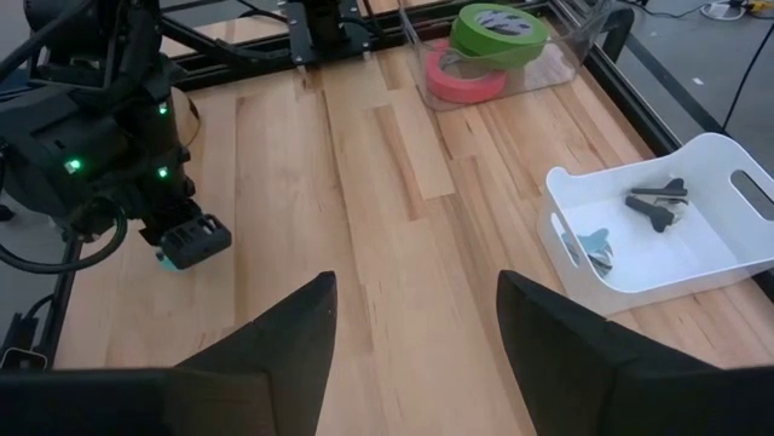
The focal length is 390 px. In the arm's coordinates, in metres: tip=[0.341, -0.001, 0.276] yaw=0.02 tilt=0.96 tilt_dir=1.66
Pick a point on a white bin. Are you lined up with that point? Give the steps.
White bin: at (710, 250)
Where the gripper would land if lowered vertically: (428, 422)
Error right in the image ≈ 0.303 m
Error up in the image ≈ 0.158 m
Image right, in the arm's axes = (cos(yaw), sin(yaw)) = (cos(0.02), sin(0.02)) = (1.000, 0.020)
Image up, in the arm's axes = (-sin(yaw), cos(yaw)) = (-0.020, 1.000)
Move = error right × image right + error up × image up = 0.303 × (1.000, 0.020) + 0.158 × (-0.020, 1.000) = (0.300, 0.164) m
New position = tip + move = (0.341, -0.001) + (0.300, 0.164) = (0.641, 0.163) m
Length of the move = √(0.300² + 0.164²) = 0.342 m
Lined up (within 0.02 m)? 0.342 ≥ 0.02, so no
